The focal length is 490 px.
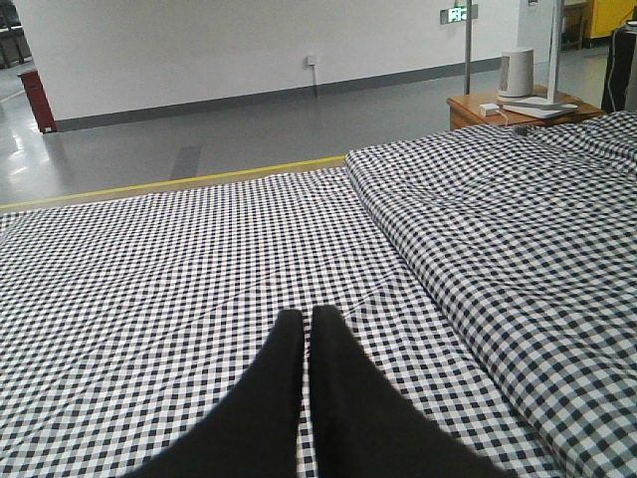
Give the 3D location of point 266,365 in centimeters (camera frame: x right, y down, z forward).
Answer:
(-0.8, 3.0, 10.0)

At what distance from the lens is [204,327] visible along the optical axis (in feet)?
2.877

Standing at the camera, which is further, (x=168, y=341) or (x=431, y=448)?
(x=168, y=341)

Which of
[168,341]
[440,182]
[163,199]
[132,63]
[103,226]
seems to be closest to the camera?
[168,341]

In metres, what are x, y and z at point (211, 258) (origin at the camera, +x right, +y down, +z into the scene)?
(-0.211, 0.086, 1.096)

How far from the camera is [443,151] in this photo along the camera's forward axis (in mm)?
1301

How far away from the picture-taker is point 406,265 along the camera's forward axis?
964 mm

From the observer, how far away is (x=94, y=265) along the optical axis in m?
1.137

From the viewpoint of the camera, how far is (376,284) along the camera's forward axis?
3.041 ft

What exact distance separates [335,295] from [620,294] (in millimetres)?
443

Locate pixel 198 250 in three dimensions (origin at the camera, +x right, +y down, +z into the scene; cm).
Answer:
(-24.9, 7.1, 113.8)

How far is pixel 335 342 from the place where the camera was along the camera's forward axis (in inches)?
4.08

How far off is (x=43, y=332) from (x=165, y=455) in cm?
98.0

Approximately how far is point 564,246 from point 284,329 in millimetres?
819

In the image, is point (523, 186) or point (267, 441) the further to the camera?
point (523, 186)

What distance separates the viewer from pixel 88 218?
4.564 feet

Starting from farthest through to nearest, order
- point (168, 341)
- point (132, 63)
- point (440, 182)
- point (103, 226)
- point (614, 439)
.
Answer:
1. point (132, 63)
2. point (103, 226)
3. point (440, 182)
4. point (168, 341)
5. point (614, 439)

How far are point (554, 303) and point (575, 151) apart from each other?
2.457 feet

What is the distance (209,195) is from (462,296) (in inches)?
34.41

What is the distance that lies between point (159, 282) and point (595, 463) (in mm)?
807

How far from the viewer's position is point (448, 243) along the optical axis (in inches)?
35.13

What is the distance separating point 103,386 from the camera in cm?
77.1

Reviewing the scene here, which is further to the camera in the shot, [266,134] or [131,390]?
[266,134]
